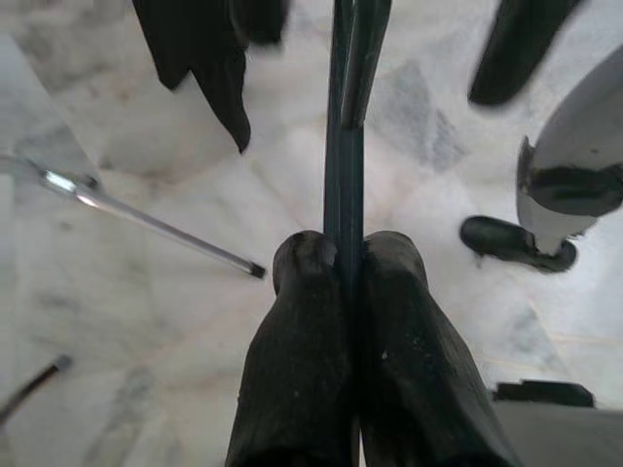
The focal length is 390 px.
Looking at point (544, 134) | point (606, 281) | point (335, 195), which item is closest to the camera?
point (335, 195)

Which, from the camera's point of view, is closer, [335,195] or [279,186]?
[335,195]

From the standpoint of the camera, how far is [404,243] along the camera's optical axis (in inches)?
3.58

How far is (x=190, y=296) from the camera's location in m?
0.778

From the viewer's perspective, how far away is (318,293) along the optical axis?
0.070m

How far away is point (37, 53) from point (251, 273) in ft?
2.612

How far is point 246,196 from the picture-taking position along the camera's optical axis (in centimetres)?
79.9

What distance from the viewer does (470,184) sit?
2.365 feet

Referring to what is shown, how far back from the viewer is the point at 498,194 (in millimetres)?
709

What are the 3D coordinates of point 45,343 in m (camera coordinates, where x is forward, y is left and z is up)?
(0.815, 0.559, -0.223)

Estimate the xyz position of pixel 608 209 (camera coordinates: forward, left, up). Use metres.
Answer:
(0.334, -0.257, 0.024)

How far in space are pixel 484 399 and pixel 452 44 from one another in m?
0.886

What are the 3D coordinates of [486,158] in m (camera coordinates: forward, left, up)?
(0.728, -0.327, 0.149)

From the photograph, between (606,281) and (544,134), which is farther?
(606,281)

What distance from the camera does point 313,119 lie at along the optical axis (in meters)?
0.803

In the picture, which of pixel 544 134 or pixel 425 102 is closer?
pixel 544 134

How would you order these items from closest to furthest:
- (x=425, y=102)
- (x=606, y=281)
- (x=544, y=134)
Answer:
(x=544, y=134) < (x=606, y=281) < (x=425, y=102)

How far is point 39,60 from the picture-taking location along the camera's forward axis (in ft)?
3.104

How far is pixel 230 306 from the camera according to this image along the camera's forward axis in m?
0.754

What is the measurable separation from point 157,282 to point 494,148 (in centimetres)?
71.0

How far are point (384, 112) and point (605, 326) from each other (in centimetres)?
53.9

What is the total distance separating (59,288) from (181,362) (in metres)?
0.324

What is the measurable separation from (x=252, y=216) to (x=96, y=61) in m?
0.559
